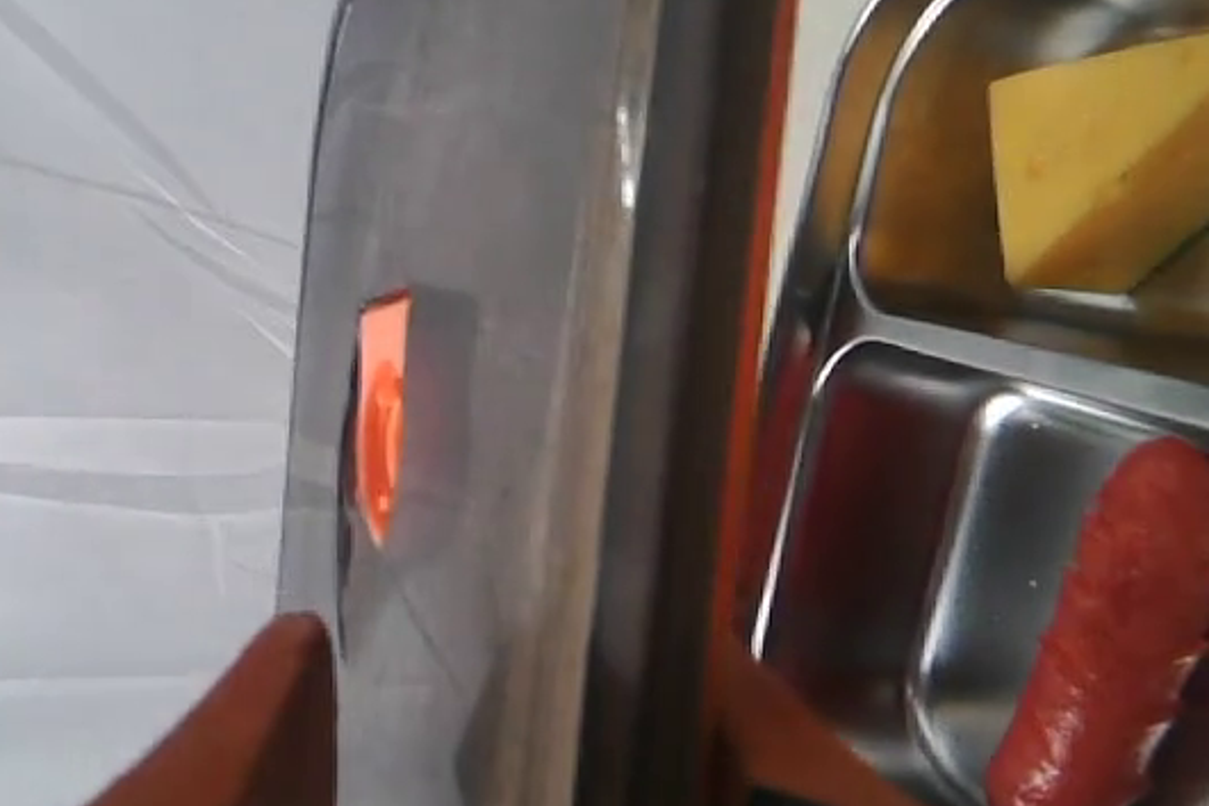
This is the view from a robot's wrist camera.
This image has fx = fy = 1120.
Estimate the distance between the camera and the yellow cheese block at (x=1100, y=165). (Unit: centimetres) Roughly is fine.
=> 25 centimeters.
